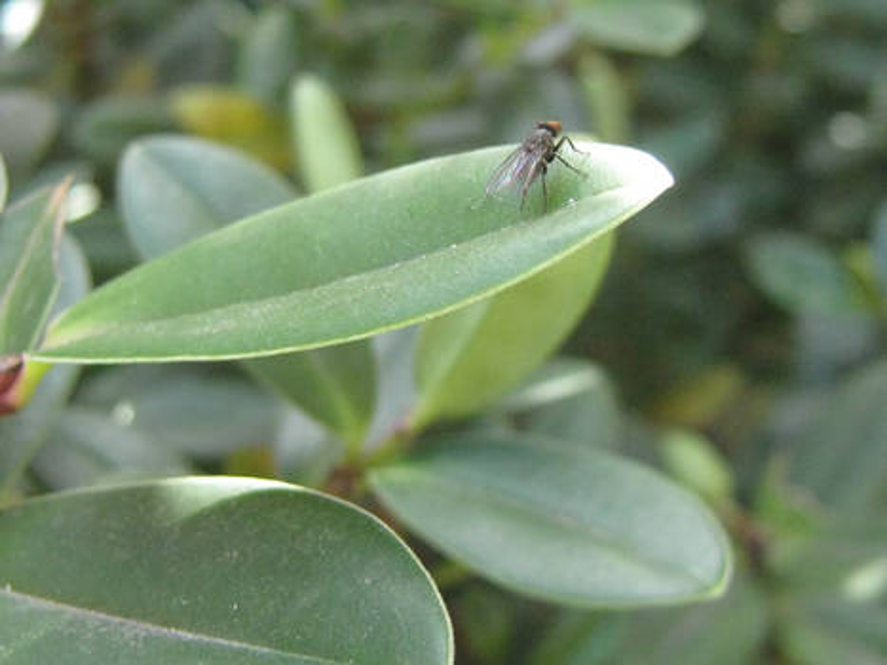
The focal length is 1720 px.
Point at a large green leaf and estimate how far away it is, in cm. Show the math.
Pixel: (350, 263)
Endpoints: (48, 342), (669, 177)
Size in the image = sqrt((669 - 48)^2 + (342 - 177)^2) = 643 px
True size ≈ 5.8 cm
Depth = focal length * true size / size in the image = 1720 * 5.8 / 643 = 15.5 cm
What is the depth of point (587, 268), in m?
0.188
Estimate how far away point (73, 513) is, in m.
0.163
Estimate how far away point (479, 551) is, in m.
0.186
